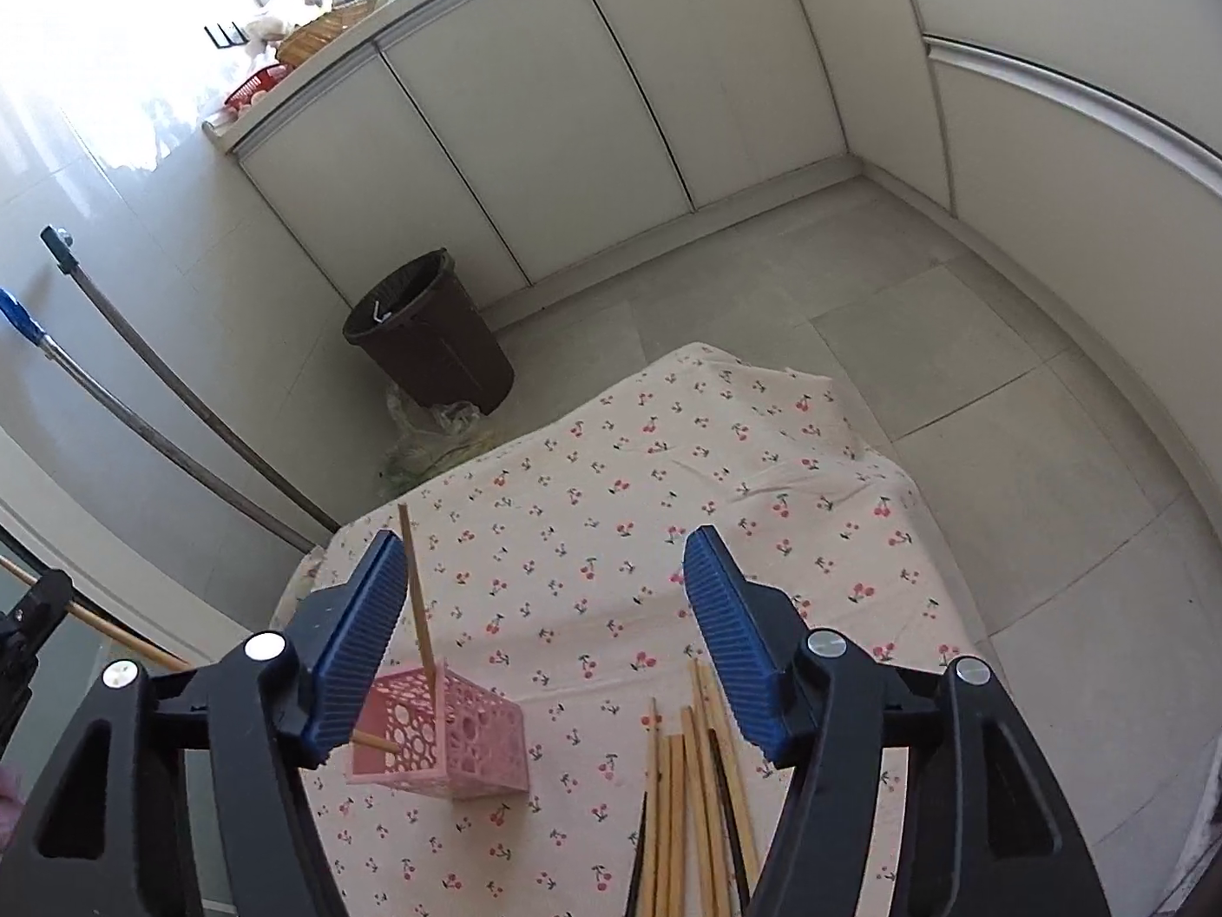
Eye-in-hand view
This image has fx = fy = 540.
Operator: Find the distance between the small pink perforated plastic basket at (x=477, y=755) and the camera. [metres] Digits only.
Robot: 0.268
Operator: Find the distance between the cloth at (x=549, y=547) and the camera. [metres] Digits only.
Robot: 0.430
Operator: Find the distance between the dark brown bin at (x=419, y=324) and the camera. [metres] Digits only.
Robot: 0.922
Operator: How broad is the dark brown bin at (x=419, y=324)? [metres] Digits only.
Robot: 0.209
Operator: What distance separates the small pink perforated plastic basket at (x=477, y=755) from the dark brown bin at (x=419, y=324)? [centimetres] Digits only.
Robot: 76.6
